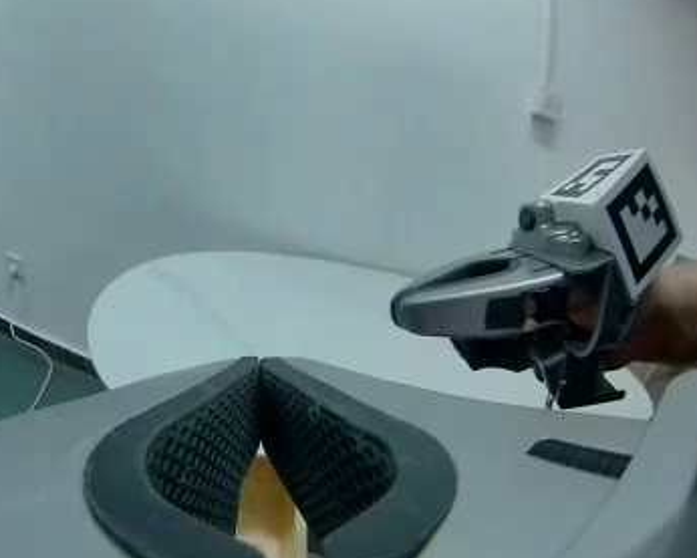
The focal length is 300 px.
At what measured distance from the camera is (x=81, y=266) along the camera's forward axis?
80.1 cm

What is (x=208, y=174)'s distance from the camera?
748 millimetres

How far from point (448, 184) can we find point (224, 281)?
660 millimetres

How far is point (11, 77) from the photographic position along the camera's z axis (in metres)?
0.472

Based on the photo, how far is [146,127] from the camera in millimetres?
660

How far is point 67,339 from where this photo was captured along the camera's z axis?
0.915 metres

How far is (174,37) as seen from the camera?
57.0cm

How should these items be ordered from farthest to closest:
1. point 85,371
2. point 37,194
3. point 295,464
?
point 85,371 > point 37,194 > point 295,464

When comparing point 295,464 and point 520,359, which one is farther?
point 520,359

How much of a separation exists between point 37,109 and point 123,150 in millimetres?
408

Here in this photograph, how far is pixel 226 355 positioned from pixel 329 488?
0.384 metres

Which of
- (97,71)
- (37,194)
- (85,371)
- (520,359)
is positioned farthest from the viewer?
(85,371)

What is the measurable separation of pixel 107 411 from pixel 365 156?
829 mm

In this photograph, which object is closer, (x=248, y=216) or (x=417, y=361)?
(x=417, y=361)

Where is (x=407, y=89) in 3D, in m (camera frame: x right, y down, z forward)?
(0.186, -0.492, 0.740)

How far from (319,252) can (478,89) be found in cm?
65.3

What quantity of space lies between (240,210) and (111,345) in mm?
553

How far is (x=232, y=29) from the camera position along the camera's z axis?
595 mm

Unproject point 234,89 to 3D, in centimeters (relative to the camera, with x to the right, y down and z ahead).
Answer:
(-28.1, -50.3, 66.5)

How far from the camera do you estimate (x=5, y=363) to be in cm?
77.0

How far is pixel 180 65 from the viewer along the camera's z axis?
1.992 feet

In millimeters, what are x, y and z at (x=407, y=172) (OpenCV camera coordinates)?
(173, -287, 832)

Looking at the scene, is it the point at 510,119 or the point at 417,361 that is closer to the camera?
the point at 417,361
